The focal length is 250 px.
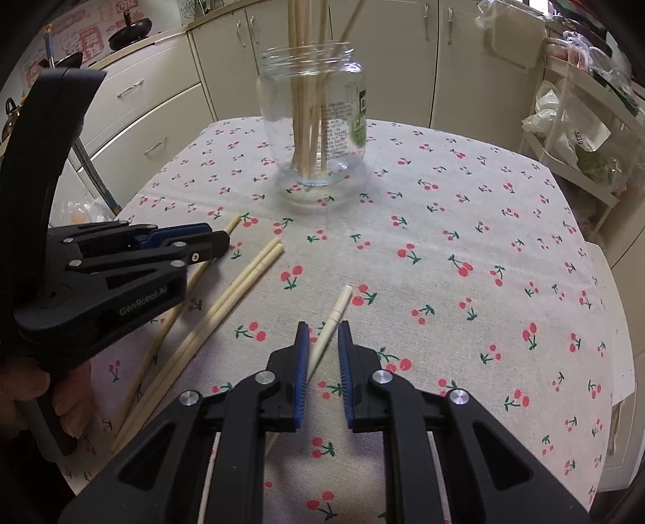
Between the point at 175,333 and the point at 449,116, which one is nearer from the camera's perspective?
the point at 175,333

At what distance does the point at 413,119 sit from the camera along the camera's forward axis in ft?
2.49

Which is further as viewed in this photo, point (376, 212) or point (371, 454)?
point (376, 212)

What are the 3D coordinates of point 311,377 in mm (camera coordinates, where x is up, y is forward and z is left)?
(-54, 117, 7)

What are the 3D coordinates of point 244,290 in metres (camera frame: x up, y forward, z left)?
(-0.013, 0.149, 0.050)

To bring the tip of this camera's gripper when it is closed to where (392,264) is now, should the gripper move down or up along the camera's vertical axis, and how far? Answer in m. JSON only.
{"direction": "up", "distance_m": 0.040}

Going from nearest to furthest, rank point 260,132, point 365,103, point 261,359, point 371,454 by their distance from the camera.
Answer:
1. point 371,454
2. point 261,359
3. point 365,103
4. point 260,132

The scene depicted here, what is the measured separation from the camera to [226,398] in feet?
0.23

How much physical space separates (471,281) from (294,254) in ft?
0.39

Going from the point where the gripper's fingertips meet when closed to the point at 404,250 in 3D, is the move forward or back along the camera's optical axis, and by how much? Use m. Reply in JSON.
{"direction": "forward", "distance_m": 0.028}

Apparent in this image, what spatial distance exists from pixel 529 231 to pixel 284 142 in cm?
21.5

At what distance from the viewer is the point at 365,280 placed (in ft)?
0.48

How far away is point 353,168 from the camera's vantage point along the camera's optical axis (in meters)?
0.20

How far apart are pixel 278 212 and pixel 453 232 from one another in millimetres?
135

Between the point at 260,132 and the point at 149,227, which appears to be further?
the point at 260,132

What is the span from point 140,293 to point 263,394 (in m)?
0.06

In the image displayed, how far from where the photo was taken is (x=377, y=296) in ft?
0.46

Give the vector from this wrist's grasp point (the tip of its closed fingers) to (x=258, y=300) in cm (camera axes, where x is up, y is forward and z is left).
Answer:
(1.8, 1.7, 4.1)

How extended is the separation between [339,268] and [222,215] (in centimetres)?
11.4

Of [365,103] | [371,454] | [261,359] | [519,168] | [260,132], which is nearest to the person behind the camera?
[371,454]

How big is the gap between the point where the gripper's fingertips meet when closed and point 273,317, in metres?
0.03

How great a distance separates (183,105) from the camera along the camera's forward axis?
0.89m

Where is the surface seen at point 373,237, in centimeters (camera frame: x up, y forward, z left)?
(2.2, 16.6, -3.3)

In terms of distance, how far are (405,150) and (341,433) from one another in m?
0.25

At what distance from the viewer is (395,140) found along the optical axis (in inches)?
9.51

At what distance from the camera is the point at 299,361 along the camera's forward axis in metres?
0.09

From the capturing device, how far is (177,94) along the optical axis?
2.719ft
